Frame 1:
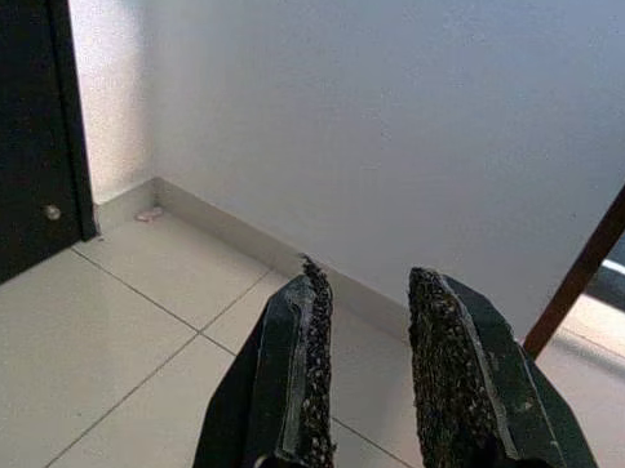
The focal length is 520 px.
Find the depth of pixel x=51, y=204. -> 103.5 cm
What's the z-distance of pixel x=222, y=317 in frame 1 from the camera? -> 106.6 cm
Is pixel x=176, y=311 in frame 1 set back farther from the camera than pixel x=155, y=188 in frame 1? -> No
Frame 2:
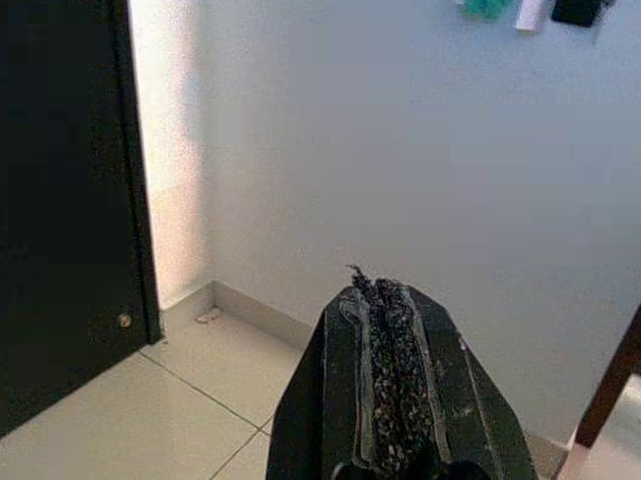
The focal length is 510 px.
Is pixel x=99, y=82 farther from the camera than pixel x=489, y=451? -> Yes
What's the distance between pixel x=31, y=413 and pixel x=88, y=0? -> 79.3 cm
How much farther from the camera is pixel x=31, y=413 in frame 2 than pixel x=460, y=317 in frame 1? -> 93.3 cm
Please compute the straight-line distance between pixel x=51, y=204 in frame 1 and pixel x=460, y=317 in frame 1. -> 109.8 cm
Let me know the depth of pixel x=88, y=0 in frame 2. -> 86.1 cm
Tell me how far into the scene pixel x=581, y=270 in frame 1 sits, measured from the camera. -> 90.4 cm
